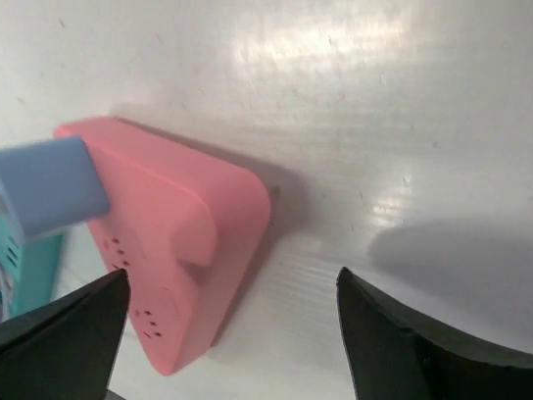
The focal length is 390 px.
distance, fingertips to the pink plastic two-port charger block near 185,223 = 0.029 m.
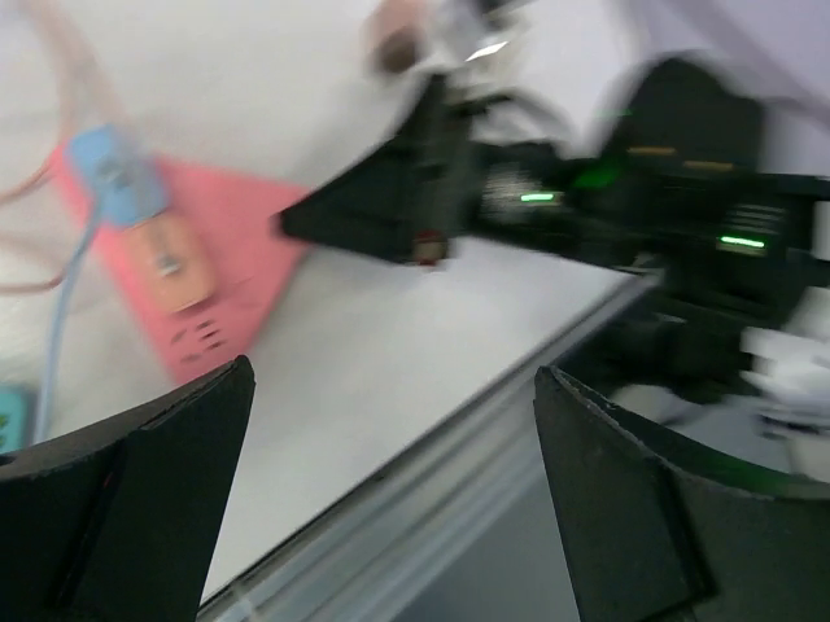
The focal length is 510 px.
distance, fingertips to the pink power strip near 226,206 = 0.178 m.
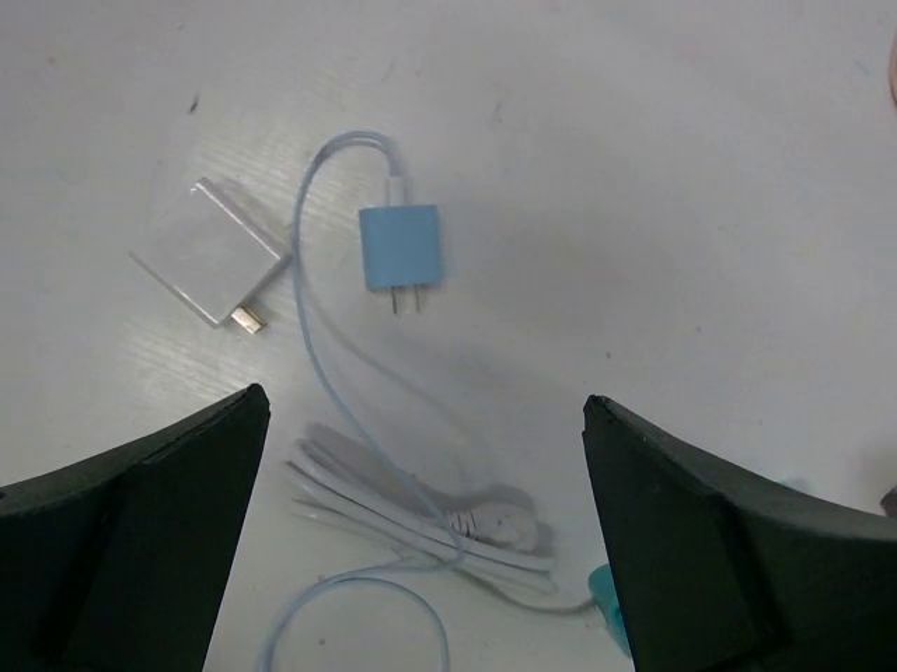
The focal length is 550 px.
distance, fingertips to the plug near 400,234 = 0.161 m.
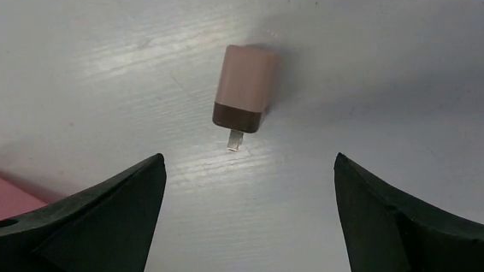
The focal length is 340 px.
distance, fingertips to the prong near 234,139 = 0.076 m.
